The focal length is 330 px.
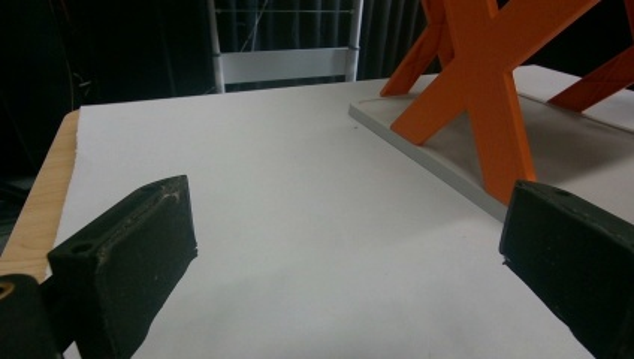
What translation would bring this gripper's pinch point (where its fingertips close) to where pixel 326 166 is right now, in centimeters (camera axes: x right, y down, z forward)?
(-0.2, -1.8, 14.2)

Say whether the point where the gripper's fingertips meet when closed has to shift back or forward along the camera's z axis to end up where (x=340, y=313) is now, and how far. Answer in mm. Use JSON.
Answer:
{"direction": "forward", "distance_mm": 33}

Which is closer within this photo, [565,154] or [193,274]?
[193,274]

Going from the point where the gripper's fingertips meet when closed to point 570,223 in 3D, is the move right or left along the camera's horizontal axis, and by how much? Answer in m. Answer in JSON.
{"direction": "right", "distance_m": 0.047}

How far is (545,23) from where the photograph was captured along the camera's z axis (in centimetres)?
16.1

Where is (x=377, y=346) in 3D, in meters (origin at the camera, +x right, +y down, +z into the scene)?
(0.025, 0.069, 0.134)

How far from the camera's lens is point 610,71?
1.040 feet

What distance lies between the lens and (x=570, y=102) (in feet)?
1.172

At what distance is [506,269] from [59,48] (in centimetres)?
150.4

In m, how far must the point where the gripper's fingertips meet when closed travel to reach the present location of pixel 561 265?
0.062

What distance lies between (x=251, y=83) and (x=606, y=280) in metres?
1.946

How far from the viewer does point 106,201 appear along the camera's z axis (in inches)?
8.29

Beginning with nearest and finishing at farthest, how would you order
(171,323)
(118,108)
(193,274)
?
(171,323)
(193,274)
(118,108)

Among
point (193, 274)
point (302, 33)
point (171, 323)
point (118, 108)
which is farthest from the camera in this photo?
point (302, 33)

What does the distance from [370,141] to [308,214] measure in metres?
0.119

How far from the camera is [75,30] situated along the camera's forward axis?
150.1cm

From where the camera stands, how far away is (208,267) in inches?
6.59

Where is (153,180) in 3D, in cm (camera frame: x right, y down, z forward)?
(-11.8, 0.0, 23.2)

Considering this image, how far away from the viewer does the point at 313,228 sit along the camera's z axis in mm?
195

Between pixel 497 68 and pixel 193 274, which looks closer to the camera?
pixel 193 274

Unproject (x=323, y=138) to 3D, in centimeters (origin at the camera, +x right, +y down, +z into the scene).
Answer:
(0.6, -3.8, 29.8)

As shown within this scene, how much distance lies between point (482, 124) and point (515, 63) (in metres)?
0.040

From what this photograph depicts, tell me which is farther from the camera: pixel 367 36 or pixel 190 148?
pixel 367 36

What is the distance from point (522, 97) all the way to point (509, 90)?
0.267m

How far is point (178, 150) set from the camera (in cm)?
27.0

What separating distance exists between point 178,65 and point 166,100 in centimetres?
160.9

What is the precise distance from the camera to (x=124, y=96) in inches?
67.82
